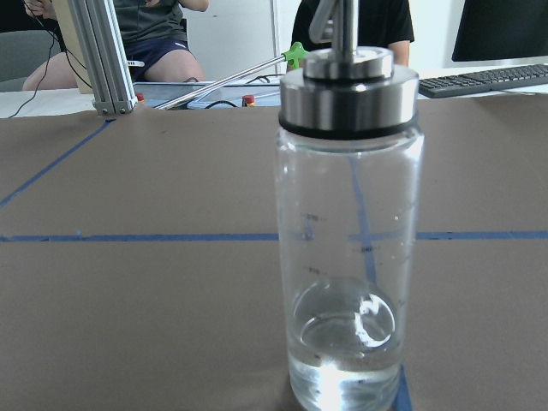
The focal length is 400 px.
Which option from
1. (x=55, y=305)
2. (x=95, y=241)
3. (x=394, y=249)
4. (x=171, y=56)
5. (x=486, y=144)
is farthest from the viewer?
(x=171, y=56)

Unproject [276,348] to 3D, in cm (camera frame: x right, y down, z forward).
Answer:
(0.1, 8.9, 24.5)

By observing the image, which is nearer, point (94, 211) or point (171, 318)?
point (171, 318)

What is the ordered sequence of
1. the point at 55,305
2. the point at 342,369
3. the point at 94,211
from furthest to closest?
the point at 94,211, the point at 55,305, the point at 342,369

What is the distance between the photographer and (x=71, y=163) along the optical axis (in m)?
0.53

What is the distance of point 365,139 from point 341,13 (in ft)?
0.14

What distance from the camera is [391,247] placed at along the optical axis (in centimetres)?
15.1

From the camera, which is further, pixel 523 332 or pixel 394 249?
pixel 523 332

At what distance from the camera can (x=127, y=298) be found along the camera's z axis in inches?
11.59

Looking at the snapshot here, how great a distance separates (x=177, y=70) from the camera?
4.830 ft

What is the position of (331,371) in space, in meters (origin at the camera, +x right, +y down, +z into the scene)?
(0.026, 0.077, 0.182)

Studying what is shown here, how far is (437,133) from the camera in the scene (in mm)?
542

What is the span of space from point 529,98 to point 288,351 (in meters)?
0.65

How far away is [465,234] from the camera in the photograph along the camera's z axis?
33.6 centimetres

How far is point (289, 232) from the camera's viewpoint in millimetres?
158

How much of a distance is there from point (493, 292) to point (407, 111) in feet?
0.65

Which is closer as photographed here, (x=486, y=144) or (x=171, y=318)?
(x=171, y=318)

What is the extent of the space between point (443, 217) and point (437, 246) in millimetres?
47

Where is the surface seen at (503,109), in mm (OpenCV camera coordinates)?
(350, -146, 606)

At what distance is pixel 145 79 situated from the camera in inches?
61.54

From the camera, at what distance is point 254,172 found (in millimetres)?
472

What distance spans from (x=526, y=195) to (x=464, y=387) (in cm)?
24.4

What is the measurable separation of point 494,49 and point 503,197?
490mm
